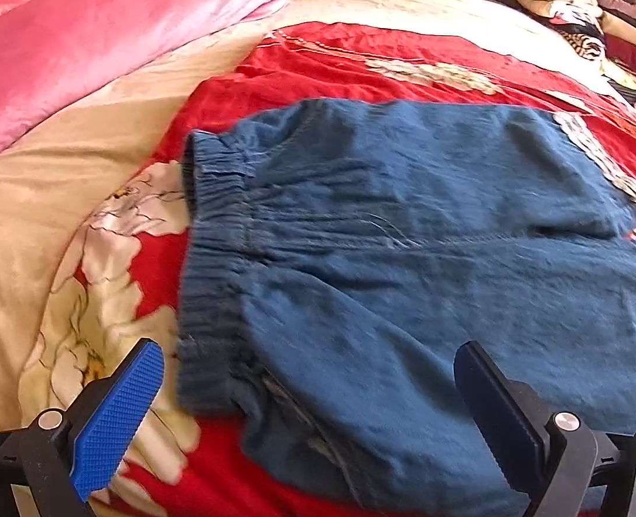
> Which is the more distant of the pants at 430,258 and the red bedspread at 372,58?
red bedspread
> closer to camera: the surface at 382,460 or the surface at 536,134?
surface at 382,460
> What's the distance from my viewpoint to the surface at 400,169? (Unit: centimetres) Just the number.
26.2
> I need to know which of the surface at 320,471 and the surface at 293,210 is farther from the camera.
surface at 293,210
